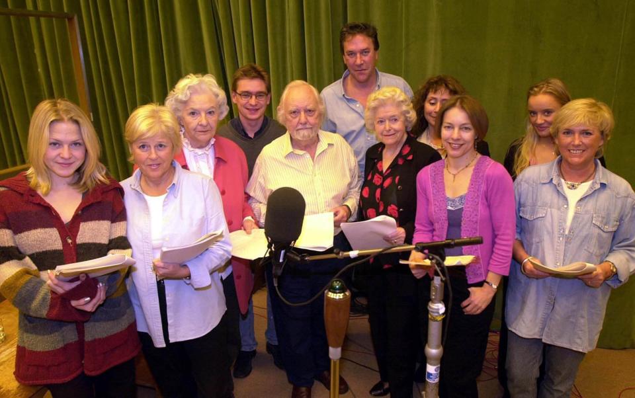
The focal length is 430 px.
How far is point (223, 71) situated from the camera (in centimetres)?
394

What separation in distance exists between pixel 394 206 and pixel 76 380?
1473 millimetres

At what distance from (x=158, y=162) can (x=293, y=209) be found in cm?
77

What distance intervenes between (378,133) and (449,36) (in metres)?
1.41

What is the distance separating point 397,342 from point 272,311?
765mm

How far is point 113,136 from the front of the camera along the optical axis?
174 inches

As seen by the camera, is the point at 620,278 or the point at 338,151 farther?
the point at 338,151

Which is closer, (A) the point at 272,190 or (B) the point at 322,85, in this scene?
(A) the point at 272,190

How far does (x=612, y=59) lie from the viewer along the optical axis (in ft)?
8.70

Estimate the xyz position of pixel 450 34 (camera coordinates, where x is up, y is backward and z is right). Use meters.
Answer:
(1.16, -3.02, 0.94)

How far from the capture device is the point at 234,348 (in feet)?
7.55

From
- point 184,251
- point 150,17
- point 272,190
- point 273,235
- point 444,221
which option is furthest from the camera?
point 150,17

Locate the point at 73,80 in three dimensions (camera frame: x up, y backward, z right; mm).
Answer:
(1248, -4512, -2577)

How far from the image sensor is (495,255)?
1750mm

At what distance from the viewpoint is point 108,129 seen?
4430 millimetres

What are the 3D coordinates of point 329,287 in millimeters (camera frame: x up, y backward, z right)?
(-215, -1032, 28)

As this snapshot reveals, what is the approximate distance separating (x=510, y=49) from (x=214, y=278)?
8.04 feet

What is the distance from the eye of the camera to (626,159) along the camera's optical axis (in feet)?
8.93

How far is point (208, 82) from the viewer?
211cm

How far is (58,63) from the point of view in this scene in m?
4.47

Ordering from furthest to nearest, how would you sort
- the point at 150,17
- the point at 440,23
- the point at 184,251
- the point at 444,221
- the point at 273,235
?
1. the point at 150,17
2. the point at 440,23
3. the point at 444,221
4. the point at 184,251
5. the point at 273,235

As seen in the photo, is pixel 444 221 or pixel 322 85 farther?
pixel 322 85

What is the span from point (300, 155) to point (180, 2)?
249 centimetres
